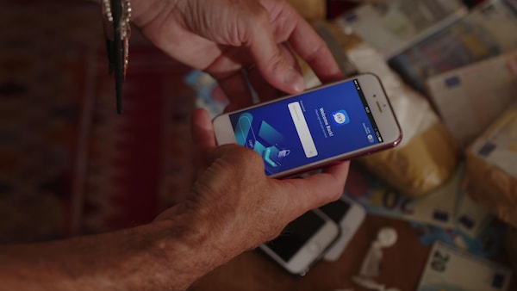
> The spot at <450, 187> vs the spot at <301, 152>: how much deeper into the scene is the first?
8.4 centimetres
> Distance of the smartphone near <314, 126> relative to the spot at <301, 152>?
2.3 centimetres
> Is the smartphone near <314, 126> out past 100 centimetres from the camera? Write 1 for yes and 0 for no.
0
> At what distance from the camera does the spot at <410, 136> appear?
58.7 centimetres
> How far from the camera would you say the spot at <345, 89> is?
53.9 centimetres
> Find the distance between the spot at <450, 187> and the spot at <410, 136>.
5.9 centimetres
